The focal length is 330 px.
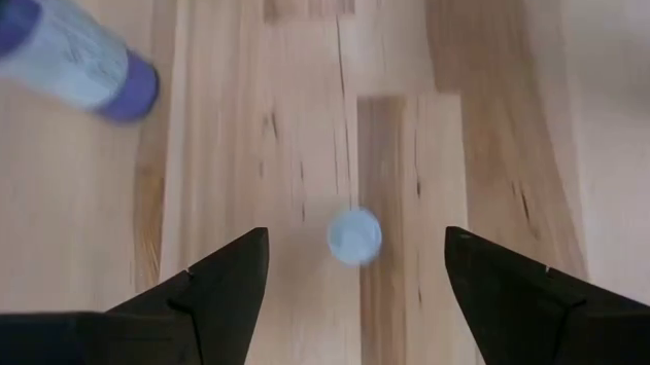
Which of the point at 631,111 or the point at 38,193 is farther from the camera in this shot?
the point at 38,193

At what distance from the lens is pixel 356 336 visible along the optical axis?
0.436ft

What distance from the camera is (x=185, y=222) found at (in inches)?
5.86

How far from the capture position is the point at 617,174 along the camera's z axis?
0.129 meters

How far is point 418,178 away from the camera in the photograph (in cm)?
13.9

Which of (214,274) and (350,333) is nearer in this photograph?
(214,274)

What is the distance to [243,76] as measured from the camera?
0.156 m

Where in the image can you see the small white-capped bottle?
[354, 235]

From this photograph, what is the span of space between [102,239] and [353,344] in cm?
12.2

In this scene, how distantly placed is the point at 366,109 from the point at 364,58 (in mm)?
24

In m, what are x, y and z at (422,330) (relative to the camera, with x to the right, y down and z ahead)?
(0.039, 0.058, 0.130)

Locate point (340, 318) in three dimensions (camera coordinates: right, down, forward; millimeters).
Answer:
(6, 55, 135)

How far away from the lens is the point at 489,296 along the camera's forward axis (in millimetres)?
80

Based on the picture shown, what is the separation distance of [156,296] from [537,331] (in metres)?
0.075

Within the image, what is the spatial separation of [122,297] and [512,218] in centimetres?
17.0

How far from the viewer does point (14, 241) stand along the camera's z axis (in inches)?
6.23

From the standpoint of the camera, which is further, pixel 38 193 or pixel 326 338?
pixel 38 193

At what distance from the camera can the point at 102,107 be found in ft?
0.454
